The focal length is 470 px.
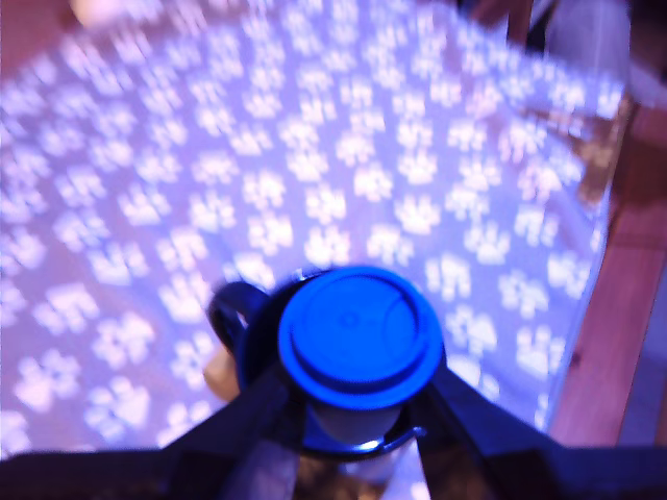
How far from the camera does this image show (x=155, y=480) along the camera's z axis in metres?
0.056

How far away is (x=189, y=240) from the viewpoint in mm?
302

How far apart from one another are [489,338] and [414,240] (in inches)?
3.06

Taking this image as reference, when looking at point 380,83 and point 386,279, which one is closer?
point 386,279

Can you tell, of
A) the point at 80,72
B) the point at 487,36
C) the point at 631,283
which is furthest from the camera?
the point at 487,36

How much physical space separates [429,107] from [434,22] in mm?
117

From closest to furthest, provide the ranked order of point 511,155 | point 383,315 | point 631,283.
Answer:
point 383,315, point 631,283, point 511,155

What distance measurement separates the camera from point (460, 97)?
1.266ft

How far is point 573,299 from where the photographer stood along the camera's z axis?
0.291 metres

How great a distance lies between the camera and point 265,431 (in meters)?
0.085

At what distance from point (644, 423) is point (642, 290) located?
0.281 feet

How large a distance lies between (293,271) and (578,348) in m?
0.174

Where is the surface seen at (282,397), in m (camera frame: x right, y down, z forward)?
(-0.011, 0.030, 0.097)

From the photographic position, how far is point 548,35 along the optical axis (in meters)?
0.428

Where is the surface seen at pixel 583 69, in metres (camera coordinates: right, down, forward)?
(0.212, -0.160, 0.407)

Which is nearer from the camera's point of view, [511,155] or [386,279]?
[386,279]

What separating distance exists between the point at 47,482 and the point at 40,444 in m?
0.221

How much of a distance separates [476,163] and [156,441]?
27.5 centimetres

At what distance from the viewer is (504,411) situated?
3.48 inches

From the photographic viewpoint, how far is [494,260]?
0.995 feet

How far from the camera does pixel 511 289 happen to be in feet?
0.961

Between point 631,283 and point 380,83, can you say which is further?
point 380,83

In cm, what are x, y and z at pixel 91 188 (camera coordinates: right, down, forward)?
(-16.6, -4.5, 32.0)
